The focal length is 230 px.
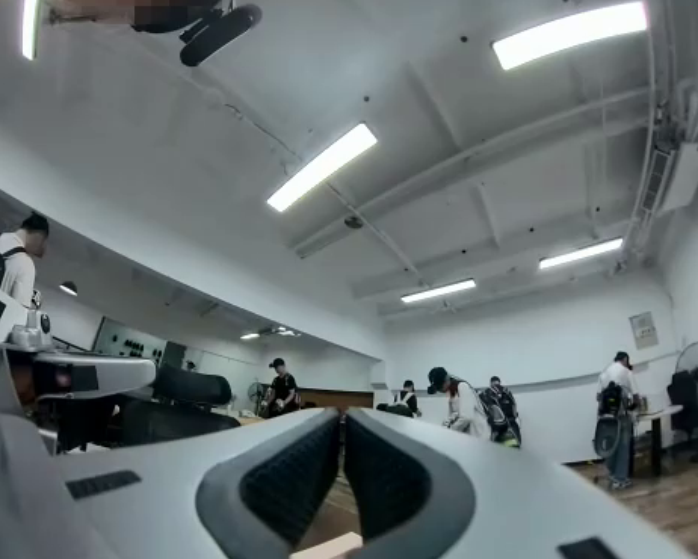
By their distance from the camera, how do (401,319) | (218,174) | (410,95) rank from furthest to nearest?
(401,319), (218,174), (410,95)

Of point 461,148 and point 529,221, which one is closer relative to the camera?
point 461,148

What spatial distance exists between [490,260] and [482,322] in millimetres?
1442

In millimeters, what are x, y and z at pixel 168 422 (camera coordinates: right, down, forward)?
(-728, 563, 668)

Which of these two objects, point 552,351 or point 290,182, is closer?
point 290,182

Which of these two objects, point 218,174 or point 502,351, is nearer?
point 218,174

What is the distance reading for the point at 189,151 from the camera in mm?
2402

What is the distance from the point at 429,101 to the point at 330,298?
10.932ft

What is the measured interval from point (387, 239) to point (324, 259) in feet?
4.476

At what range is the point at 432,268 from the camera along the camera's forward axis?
381.4 cm

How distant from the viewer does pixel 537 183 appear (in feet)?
7.368

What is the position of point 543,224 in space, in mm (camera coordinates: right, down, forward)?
(2767, -832, 2694)

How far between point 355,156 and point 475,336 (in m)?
3.890

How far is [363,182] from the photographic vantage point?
110.22 inches

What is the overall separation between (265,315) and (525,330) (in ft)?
14.206

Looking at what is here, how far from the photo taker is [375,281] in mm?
4528

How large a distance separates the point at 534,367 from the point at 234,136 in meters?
5.463

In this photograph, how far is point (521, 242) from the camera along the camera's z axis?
2.915m

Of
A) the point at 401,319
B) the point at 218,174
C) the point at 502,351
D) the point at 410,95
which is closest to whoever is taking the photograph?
the point at 410,95

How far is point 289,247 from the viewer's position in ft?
12.371

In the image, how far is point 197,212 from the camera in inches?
105.79

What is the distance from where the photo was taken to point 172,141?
2240 millimetres

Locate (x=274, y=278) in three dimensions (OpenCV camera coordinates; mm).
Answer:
(-1143, -19, 3397)
